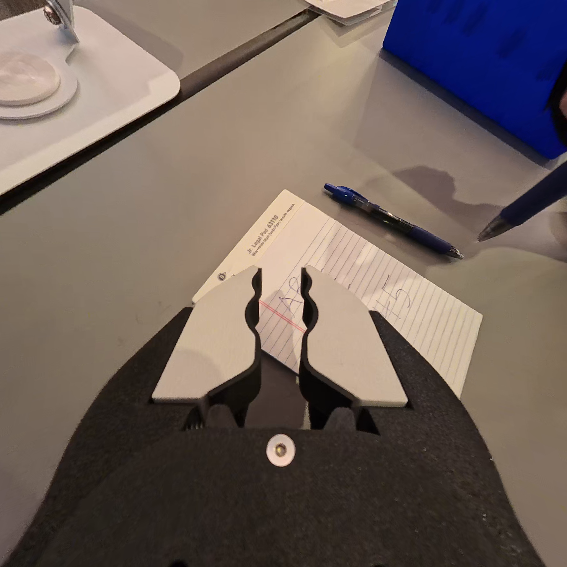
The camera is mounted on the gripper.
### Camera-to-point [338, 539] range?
3.9 cm

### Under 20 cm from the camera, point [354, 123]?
no

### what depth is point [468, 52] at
27.4 cm

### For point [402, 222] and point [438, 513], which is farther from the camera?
point [402, 222]

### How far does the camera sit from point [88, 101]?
21.1 cm

